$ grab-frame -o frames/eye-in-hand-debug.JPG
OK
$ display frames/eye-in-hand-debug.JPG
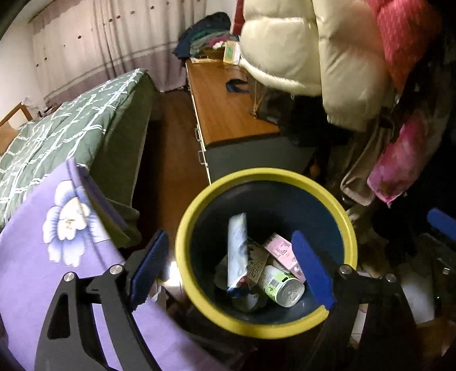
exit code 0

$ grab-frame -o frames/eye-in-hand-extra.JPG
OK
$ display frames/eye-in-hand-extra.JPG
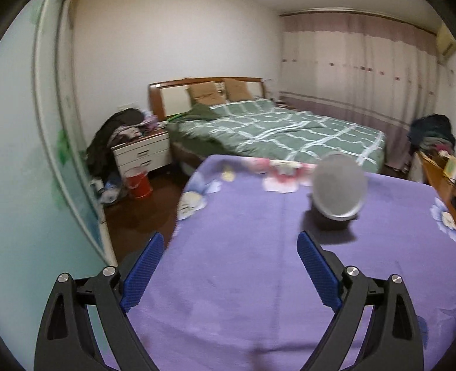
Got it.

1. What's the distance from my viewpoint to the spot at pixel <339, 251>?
About 187 mm
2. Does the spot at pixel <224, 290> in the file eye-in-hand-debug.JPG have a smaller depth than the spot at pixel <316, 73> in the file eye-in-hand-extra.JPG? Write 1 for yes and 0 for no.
1
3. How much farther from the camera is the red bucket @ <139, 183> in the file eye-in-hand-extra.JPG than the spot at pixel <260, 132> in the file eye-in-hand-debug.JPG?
917 mm
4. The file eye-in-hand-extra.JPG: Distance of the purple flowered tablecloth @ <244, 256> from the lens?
About 197 mm
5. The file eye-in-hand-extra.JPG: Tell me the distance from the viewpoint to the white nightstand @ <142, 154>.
About 1593 mm
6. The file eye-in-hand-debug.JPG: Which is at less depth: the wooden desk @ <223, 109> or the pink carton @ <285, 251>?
The pink carton
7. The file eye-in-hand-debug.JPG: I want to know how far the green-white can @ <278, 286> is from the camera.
About 236 mm
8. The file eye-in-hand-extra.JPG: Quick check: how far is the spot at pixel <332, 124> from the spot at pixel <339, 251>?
About 1792 mm
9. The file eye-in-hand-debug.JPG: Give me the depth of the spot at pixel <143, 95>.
About 1310 mm
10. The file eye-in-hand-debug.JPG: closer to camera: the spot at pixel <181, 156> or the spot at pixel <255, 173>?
The spot at pixel <255, 173>
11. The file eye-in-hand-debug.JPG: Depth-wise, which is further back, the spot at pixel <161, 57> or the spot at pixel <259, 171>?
The spot at pixel <161, 57>
